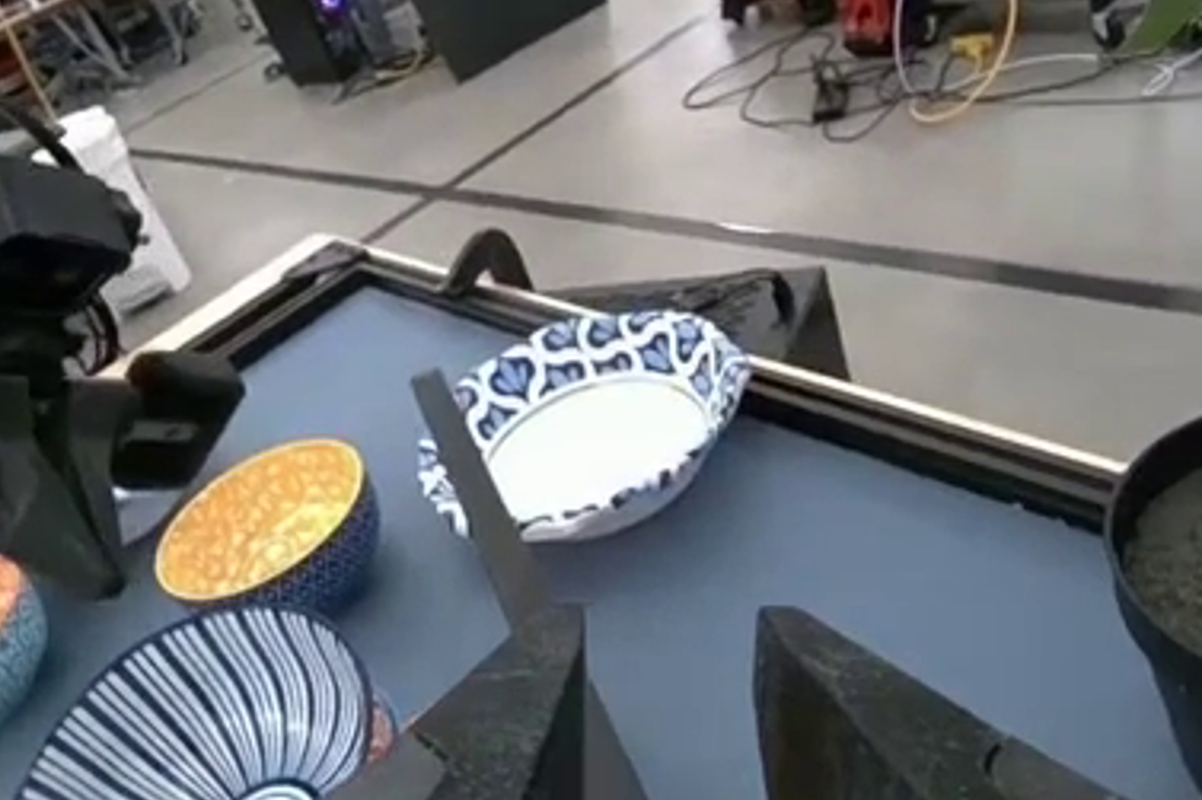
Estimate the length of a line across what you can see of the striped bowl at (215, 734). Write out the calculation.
Actual span ≈ 10.7 cm
Edges: (55, 729), (371, 729)
Span in the image = 371 − 55 = 316 px
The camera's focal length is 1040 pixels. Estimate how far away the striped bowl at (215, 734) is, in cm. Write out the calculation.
Distance from the camera = focal length × actual span / span in the image = 1040 × 10.7 / 316 = 35.2 cm
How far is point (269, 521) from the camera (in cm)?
59.3
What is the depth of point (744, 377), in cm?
52.9
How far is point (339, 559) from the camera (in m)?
0.517
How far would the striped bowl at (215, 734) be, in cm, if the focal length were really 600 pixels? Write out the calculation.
Distance from the camera = focal length × actual span / span in the image = 600 × 10.7 / 316 = 20.3 cm
